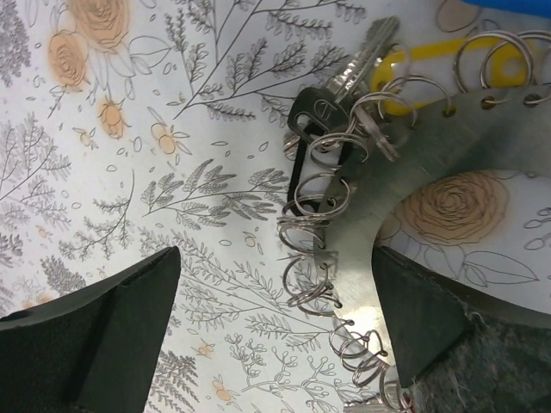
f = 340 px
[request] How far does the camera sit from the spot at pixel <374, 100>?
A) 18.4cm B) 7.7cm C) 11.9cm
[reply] C
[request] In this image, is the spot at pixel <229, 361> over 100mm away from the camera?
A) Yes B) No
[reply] A
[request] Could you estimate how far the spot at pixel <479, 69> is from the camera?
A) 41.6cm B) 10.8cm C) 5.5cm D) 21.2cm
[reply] B
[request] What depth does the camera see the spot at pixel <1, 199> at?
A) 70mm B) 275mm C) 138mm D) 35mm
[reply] B
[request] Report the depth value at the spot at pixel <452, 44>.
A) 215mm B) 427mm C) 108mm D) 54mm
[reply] C
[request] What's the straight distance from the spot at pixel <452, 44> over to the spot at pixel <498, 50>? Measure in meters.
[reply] 0.014m
